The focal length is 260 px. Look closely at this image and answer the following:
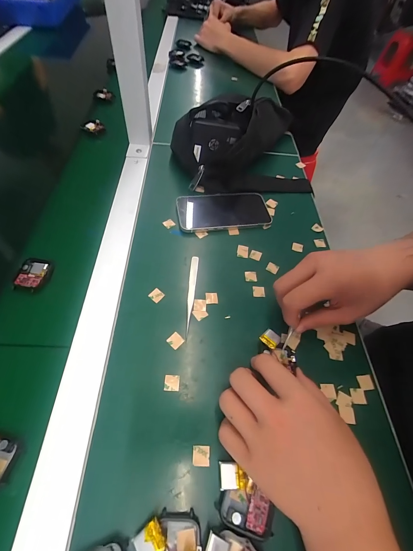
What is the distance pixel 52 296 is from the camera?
95.7 cm

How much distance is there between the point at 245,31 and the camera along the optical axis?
3.335 ft

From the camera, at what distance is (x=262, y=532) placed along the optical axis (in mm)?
204

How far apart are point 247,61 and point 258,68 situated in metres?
0.040

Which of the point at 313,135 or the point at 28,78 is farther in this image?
the point at 28,78

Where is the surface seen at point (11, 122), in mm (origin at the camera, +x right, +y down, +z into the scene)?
(-1012, -793, 1325)

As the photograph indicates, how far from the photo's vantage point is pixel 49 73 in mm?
1134

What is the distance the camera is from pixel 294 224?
419 mm

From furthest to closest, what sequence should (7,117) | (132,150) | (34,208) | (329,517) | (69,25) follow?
(34,208), (7,117), (69,25), (132,150), (329,517)

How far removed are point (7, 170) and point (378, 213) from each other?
2.384 metres

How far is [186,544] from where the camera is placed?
19.8cm

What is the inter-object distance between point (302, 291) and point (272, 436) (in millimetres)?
128

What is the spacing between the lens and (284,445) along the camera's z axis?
7.44 inches

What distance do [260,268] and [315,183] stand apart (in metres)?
1.832

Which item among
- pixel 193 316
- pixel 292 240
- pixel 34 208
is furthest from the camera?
pixel 34 208

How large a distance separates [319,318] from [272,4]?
1336 mm

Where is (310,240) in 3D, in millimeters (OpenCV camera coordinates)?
(164, -55, 402)

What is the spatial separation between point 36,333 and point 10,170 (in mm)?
1116

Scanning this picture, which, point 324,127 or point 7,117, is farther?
point 7,117

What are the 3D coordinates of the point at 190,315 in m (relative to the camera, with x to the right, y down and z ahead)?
(-0.020, 0.048, 0.308)

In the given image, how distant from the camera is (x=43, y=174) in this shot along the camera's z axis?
1.613 metres

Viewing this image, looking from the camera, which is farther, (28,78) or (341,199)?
(341,199)

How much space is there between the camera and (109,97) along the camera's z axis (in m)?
0.594
